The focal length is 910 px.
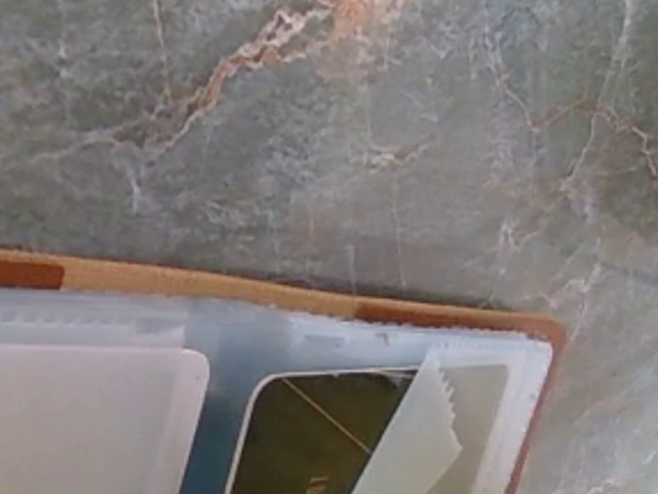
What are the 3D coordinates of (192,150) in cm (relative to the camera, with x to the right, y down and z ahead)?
(-1.4, -1.0, 9.4)

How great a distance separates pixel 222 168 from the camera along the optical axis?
0.323ft

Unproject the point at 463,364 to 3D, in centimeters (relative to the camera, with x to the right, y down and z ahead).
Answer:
(1.7, 1.5, 12.0)

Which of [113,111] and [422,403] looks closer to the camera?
[113,111]

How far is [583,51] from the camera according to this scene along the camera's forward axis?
0.150 metres

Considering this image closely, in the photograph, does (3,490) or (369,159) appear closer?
(3,490)

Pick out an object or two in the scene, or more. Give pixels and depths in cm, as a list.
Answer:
- pale slip (408, 465): 11.7 cm
- dark card (300, 488): 10.0 cm

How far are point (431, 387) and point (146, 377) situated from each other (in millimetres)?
45

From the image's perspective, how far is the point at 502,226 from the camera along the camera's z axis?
0.480 ft

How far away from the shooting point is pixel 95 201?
8.7 centimetres

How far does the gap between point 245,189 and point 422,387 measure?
0.034m

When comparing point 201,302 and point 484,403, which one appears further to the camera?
point 484,403

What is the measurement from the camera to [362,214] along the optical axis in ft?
0.391

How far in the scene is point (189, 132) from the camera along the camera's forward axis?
0.094 meters

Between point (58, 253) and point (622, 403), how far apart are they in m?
0.153

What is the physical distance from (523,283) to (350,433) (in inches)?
2.40

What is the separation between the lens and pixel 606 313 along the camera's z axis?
0.607ft

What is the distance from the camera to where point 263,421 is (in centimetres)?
9.3
